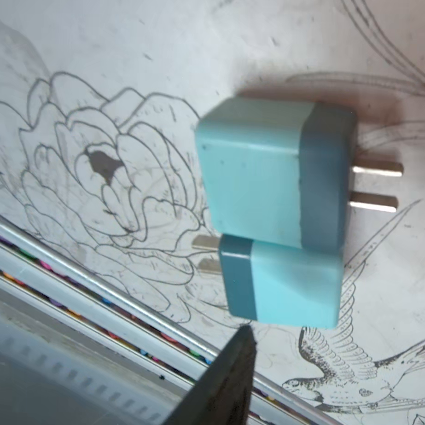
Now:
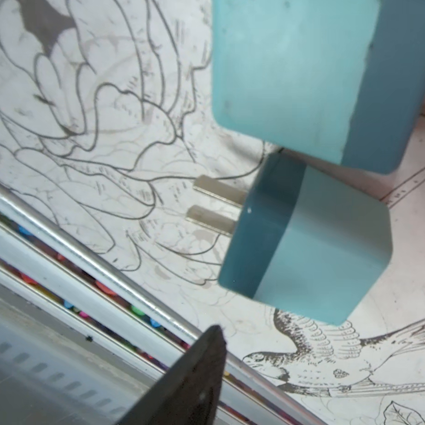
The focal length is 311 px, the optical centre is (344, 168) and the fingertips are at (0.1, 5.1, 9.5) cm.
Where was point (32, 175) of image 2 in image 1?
[108, 262]
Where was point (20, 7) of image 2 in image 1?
[89, 159]
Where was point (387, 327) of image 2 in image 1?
[393, 350]
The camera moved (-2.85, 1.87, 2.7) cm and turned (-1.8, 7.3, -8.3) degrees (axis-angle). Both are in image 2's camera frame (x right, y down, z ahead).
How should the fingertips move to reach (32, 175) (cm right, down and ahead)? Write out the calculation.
Same point in image 1: (108, 262)
Lens distortion: small, but non-square pixels can throw off triangulation
Depth by eye: about 11.7 cm
Right of the camera = (x - centre x) * depth / focal length = (32 - 344) * 11.7 / 311 = -11.7 cm
Down from the camera = (y - centre y) * depth / focal length = (175 - 168) * 11.7 / 311 = 0.3 cm
From the fingertips = (right, down, depth) - fingertips = (-11.7, 0.3, 11.7) - (0.1, 5.1, 9.5) = (-11.8, -4.8, 2.2) cm
Between the fingers? no
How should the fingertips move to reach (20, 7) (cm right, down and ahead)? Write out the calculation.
Same point in image 1: (89, 159)
Lens distortion: small, but non-square pixels can throw off triangulation
Depth by eye: about 8.7 cm
Right of the camera: about -9.2 cm
Down from the camera: about -4.2 cm
From the fingertips = (right, down, depth) - fingertips = (-9.2, -4.2, 8.7) - (0.1, 5.1, 9.5) = (-9.3, -9.3, -0.8) cm
Between the fingers? no
